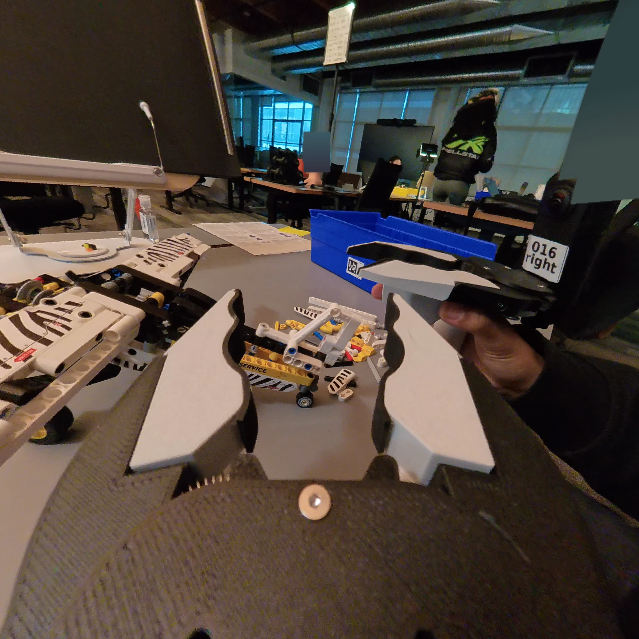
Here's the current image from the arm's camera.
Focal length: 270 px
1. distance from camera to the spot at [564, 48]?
388.7 cm
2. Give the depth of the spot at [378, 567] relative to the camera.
4.3 cm
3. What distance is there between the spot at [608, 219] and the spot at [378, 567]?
26.2 cm
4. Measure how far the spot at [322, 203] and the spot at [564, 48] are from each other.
463.8 cm
